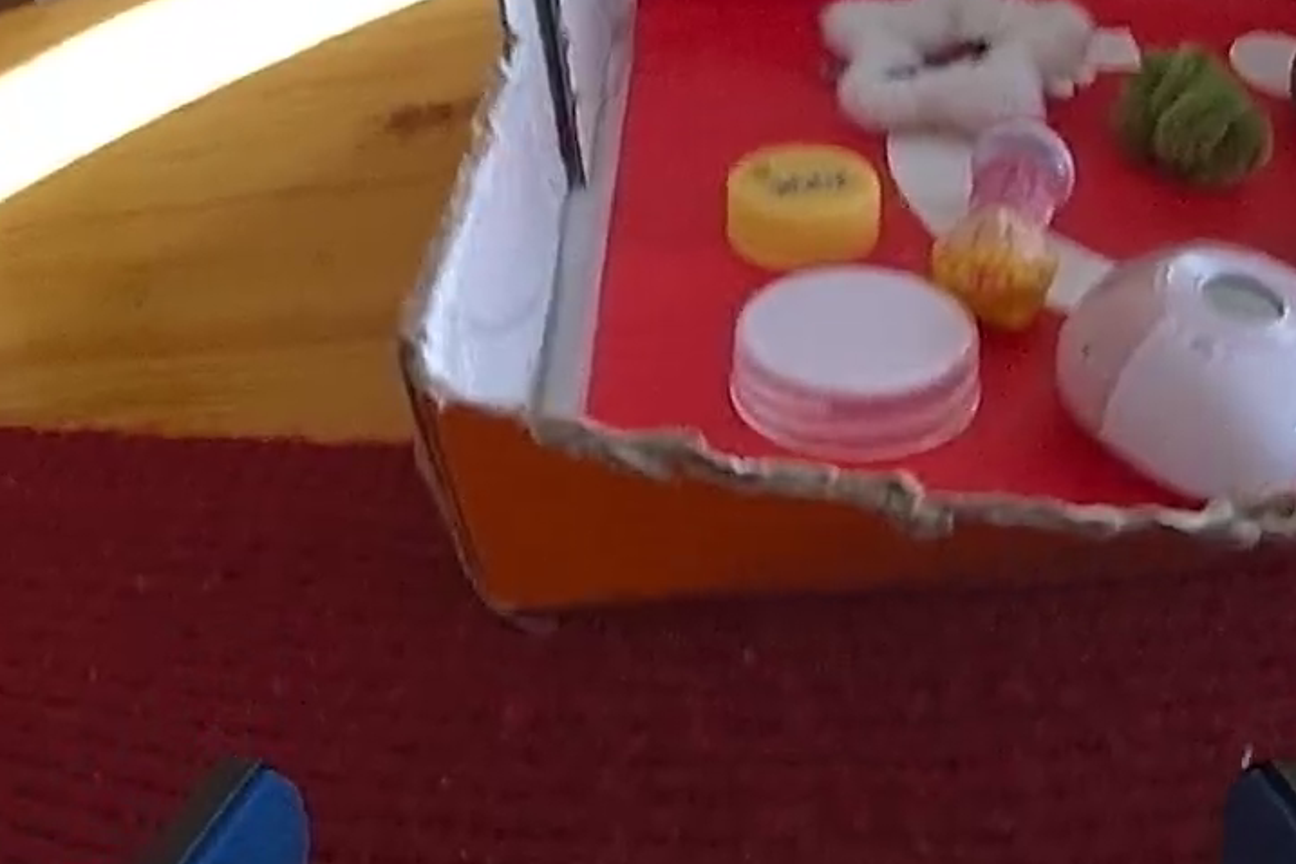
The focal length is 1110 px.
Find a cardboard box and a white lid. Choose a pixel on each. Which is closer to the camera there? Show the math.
Cardboard box: pixel (687, 544), depth ≈ 13.5 cm
White lid: pixel (854, 355), depth ≈ 17.1 cm
Compare the depths: 13.5 < 17.1
Answer: cardboard box
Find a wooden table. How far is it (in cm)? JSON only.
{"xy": [91, 210], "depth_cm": 26.0}
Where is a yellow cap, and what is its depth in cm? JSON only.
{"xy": [805, 201], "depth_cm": 20.4}
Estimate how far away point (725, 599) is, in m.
0.158
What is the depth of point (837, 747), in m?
0.143
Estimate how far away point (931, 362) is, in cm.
16.8
